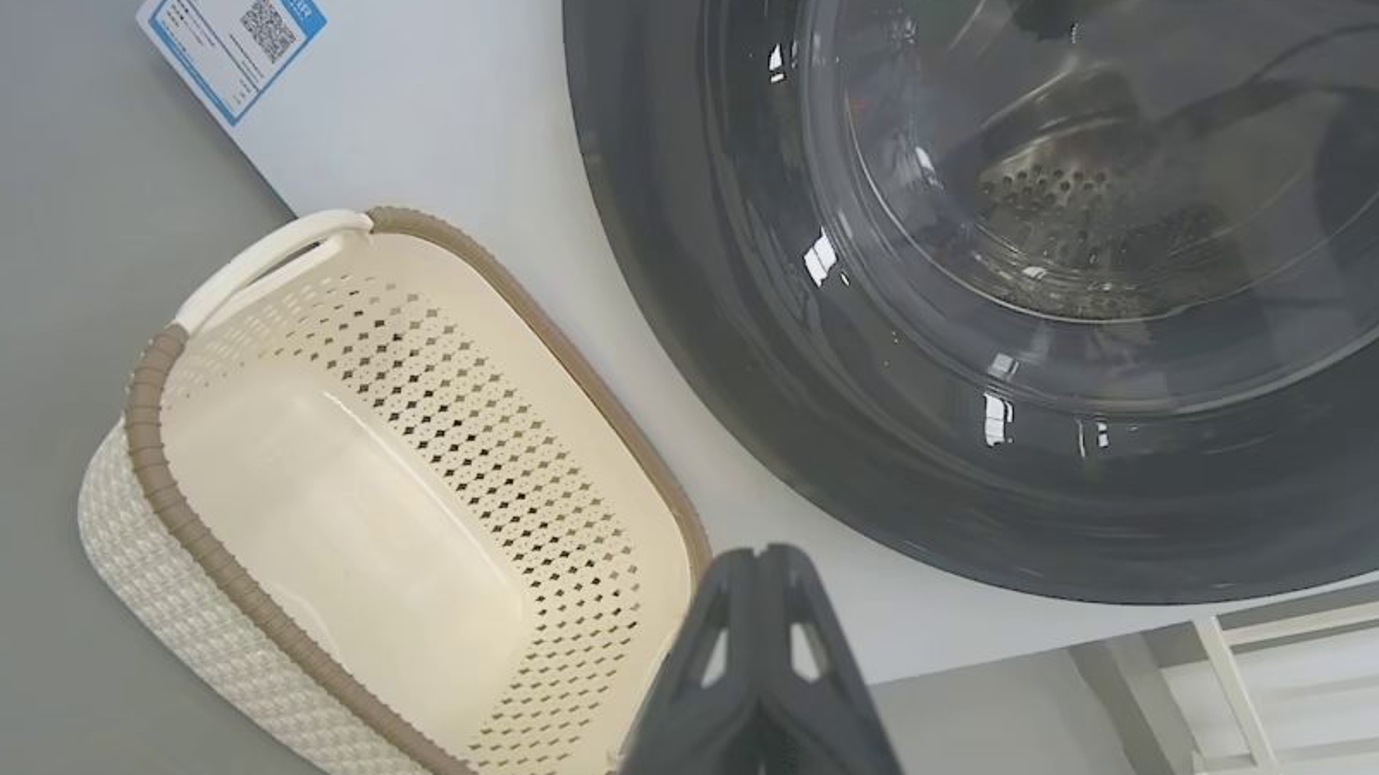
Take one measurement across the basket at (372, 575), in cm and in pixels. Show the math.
True size ≈ 23.2 cm
Opposite edges: (252, 718), (567, 346)
Size in the image = √((567 − 252)² + (718 − 346)²) = 487 px
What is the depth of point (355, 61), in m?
0.412
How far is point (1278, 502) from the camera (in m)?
0.368
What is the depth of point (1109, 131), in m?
0.349
